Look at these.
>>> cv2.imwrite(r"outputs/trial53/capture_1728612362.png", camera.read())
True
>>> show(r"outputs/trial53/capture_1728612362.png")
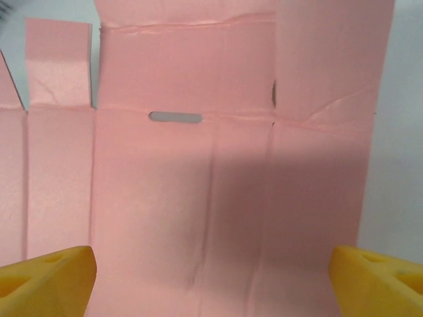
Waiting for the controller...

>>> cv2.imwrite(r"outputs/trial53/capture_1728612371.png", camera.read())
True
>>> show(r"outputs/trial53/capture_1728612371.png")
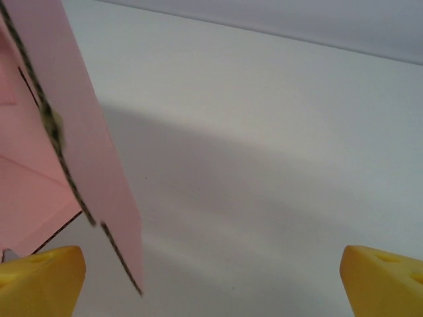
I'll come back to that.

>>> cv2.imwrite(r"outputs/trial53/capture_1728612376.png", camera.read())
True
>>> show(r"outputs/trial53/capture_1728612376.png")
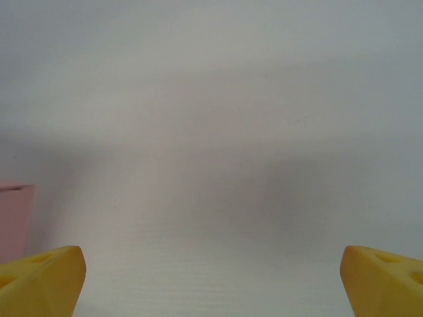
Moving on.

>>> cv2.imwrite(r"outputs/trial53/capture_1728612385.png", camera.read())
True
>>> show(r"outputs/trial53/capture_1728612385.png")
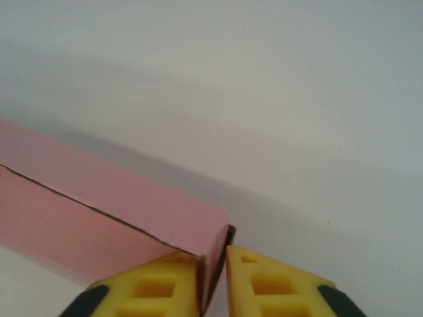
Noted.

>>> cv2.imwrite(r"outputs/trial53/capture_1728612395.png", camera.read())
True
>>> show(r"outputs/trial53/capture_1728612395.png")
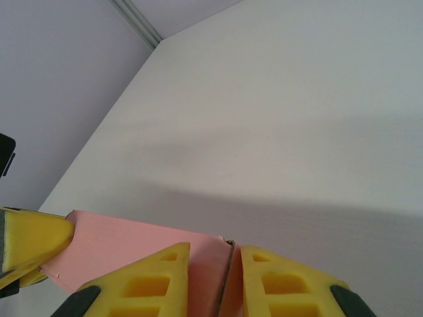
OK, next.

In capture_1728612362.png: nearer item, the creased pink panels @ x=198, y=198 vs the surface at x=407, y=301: The surface at x=407, y=301.
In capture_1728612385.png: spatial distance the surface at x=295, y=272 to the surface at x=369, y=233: 15.8 centimetres.
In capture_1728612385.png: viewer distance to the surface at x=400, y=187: 21.5 centimetres.
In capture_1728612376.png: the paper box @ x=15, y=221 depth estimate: 23.5 centimetres.
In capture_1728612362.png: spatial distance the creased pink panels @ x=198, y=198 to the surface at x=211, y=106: 4.9 centimetres.
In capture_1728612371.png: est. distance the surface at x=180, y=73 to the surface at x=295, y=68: 17.4 centimetres.
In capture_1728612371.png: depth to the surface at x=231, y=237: 21.6 centimetres.
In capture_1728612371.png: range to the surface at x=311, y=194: 24.4 centimetres.
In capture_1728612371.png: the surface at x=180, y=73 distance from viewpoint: 38.3 centimetres.
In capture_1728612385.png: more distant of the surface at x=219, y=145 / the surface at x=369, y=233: The surface at x=219, y=145.
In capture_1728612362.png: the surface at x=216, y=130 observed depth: 13.4 centimetres.
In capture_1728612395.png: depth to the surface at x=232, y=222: 21.4 centimetres.
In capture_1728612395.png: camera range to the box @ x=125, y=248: 11.1 centimetres.
